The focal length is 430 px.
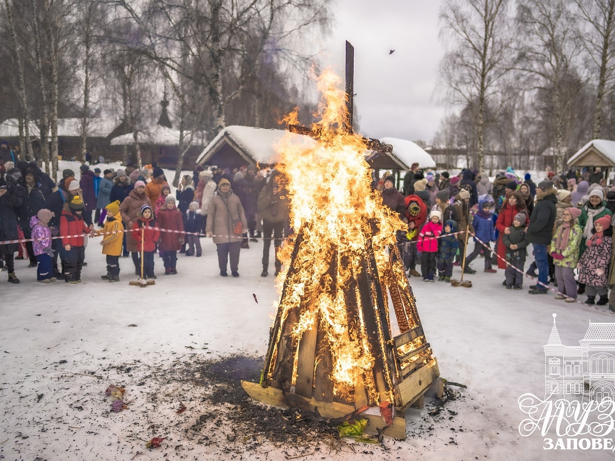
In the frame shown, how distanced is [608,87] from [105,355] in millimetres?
28658

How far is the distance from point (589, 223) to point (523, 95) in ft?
80.3

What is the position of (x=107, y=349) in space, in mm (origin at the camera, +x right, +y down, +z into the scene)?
(-2467, 1473, 5324)

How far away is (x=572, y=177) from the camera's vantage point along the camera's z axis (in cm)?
2110

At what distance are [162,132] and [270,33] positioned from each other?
2669 cm

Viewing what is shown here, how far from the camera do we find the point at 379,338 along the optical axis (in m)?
3.72

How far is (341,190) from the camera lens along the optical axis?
4.08 m

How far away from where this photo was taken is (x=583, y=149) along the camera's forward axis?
2097cm

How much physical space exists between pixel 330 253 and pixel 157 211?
7.00 metres

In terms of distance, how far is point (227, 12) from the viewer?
18.5 m

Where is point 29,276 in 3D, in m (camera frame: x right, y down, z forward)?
(-5.68, 0.95, 8.81)

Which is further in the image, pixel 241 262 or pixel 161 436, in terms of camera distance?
pixel 241 262

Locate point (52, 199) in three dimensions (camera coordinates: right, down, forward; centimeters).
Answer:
(-500, -60, 847)

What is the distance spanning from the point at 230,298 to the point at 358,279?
4.23 metres

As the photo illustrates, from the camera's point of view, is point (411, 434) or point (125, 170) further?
point (125, 170)

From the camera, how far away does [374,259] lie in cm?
397

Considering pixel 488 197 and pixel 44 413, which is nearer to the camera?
pixel 44 413

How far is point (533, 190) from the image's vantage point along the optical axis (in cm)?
1633

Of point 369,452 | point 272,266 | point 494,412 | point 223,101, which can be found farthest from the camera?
point 223,101

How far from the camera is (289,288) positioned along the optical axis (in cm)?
411

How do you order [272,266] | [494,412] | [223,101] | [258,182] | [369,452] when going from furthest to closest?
[223,101] → [258,182] → [272,266] → [494,412] → [369,452]

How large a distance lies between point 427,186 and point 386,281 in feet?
26.3

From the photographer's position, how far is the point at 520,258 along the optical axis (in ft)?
28.3
